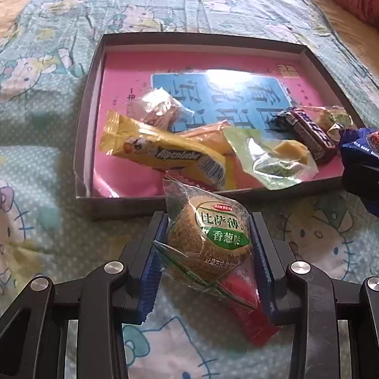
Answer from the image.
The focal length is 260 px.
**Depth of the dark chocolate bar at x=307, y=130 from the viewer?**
25.5 centimeters.

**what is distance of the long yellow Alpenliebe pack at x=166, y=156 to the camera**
18.3 centimeters.

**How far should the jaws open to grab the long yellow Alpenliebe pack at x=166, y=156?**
3.0 centimeters.

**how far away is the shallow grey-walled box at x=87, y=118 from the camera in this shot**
21.3 centimeters.

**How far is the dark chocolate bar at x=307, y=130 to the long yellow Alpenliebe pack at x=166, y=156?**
15.3 centimeters.

